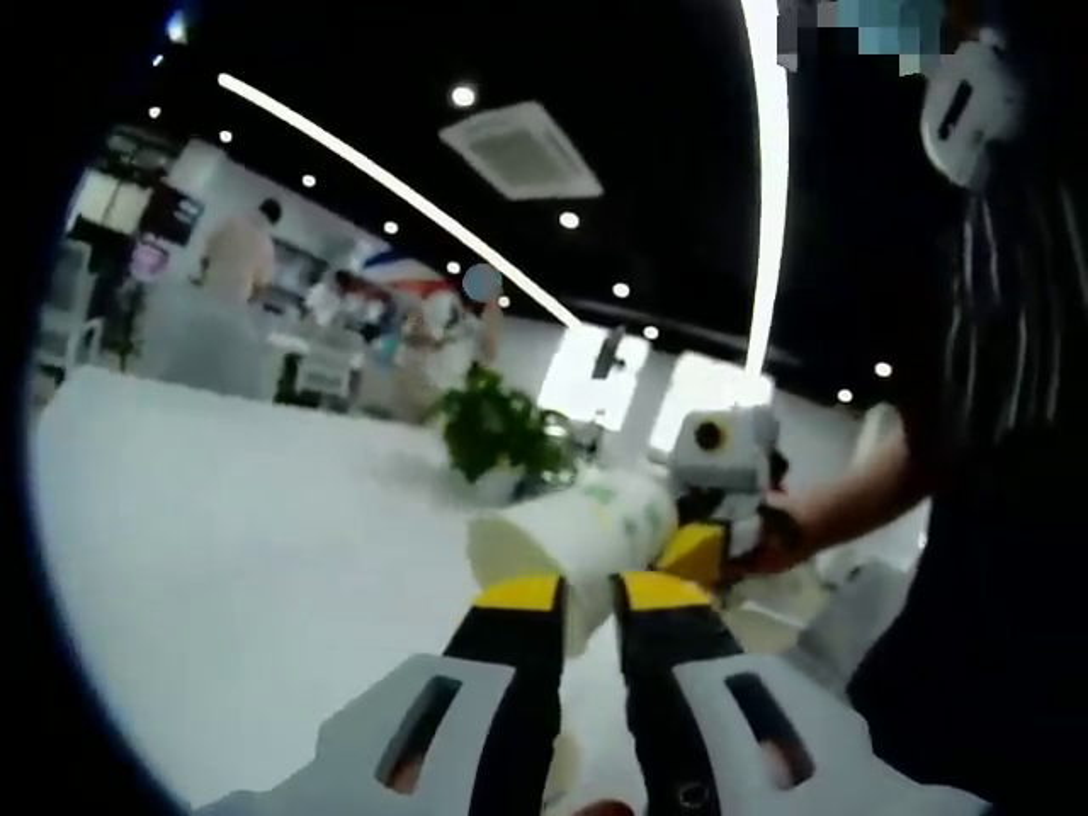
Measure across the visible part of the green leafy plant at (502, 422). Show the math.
True span ≈ 28.8 cm
Opposite edges: (445, 427), (565, 417)
Span in pixels = √((565 − 445)² + (427 − 417)²) = 120 px
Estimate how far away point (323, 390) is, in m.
2.35
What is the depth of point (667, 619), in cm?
8.4
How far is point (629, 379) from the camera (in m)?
5.94
